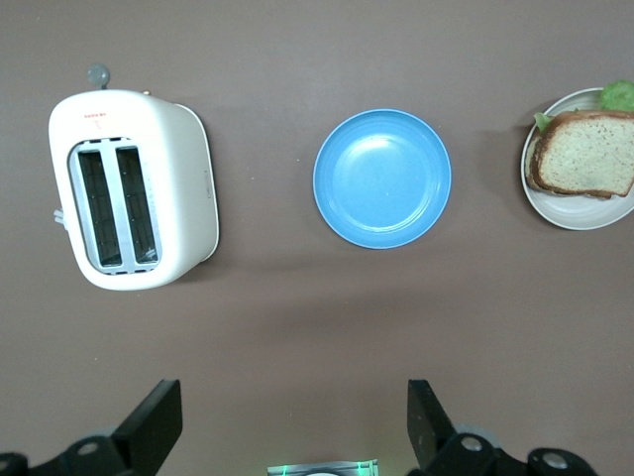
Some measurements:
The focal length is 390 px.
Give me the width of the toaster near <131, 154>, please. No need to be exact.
Approx. 191 mm.
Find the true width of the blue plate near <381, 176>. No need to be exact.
Approx. 199 mm.
